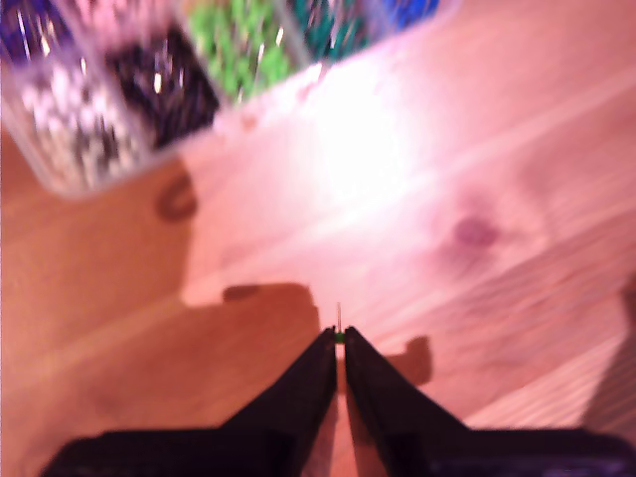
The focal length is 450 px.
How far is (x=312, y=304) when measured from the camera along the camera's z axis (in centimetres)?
15.3

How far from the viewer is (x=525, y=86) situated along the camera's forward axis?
0.500 ft

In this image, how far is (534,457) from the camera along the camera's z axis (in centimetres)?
5.3

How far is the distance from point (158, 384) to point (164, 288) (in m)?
0.03

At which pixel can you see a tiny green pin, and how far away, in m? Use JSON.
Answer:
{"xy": [338, 335], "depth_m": 0.130}

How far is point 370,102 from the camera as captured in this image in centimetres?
14.4

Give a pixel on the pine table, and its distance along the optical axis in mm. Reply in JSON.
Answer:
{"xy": [477, 149], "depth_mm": 153}

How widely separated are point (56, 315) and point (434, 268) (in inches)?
4.87

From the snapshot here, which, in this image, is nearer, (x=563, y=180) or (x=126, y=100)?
(x=126, y=100)

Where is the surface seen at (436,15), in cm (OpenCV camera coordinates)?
(3.3, -6.7, 13.3)

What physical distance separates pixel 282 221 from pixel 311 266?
0.02 m

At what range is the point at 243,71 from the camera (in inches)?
4.93

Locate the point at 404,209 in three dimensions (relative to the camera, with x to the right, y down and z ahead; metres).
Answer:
(0.027, -0.012, 0.153)

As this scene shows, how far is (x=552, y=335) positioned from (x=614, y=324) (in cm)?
2.7

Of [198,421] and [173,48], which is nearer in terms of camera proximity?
[173,48]

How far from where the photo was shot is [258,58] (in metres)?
0.12

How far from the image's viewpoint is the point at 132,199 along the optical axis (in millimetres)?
137

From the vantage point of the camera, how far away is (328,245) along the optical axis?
15.0cm

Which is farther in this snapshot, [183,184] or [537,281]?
[537,281]
